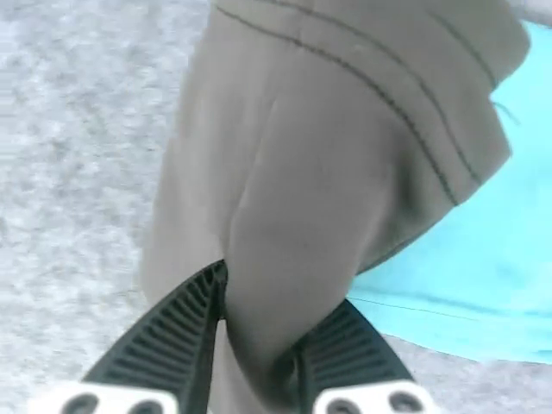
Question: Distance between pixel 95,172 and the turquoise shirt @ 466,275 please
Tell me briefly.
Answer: Looks like 21.3 centimetres.

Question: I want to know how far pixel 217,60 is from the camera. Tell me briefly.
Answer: The camera is 18.4 centimetres from pixel 217,60.

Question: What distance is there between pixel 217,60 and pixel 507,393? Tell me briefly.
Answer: Around 26.3 centimetres.

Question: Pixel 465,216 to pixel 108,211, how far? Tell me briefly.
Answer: Close to 19.7 centimetres.

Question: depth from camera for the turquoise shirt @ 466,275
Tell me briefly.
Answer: About 21.8 centimetres from the camera.

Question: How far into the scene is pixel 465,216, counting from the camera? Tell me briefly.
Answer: It's 21.1 centimetres away.

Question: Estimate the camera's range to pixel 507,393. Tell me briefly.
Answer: I'd say 24.7 centimetres.

